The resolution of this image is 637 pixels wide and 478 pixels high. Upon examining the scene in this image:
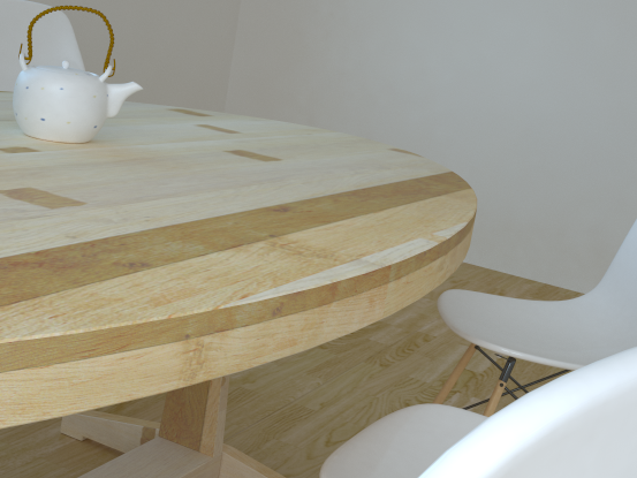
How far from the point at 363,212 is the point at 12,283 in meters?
0.66

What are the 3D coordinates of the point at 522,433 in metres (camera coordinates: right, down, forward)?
(0.05, 0.05, 0.26)

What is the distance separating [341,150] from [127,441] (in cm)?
77

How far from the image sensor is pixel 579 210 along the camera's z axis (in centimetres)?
441

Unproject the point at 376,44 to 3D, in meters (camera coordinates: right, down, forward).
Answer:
(0.27, -0.91, 4.72)

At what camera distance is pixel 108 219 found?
1.12 meters

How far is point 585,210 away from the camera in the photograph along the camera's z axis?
4392mm

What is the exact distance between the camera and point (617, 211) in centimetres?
433

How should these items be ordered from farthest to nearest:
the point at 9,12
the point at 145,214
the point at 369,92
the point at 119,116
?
the point at 369,92 > the point at 9,12 > the point at 119,116 > the point at 145,214

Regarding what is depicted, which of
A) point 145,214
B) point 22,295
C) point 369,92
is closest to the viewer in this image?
point 22,295

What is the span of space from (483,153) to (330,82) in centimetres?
83

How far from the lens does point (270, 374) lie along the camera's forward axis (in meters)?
2.84

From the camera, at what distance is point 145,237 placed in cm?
107

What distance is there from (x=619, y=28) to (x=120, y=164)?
3258 mm

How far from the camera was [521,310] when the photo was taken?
82.9 inches

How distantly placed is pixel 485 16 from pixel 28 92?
10.7ft

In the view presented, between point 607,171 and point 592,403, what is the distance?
13.9ft

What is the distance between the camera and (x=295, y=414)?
8.52 ft

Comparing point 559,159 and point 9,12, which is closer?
point 9,12

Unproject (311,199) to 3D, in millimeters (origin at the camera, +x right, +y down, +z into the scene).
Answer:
(-10, -56, 1448)

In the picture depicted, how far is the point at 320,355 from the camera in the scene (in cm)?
307

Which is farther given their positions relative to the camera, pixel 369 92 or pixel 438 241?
pixel 369 92
